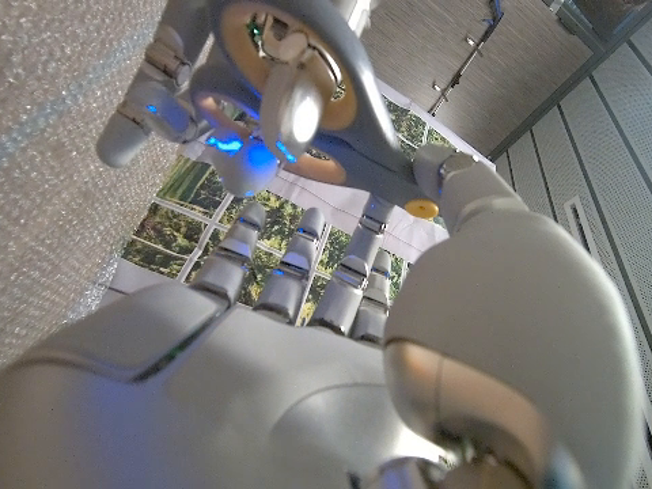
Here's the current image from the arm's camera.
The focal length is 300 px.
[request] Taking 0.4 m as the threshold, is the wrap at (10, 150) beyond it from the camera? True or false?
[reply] false
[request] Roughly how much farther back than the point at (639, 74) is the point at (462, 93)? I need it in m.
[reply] 0.60 m
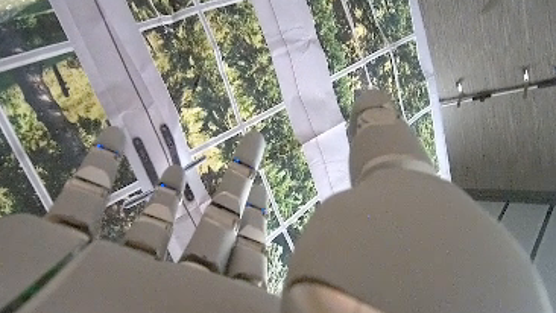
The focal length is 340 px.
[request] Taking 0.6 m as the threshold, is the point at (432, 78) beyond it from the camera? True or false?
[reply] true
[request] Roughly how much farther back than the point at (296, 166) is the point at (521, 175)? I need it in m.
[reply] 1.33 m
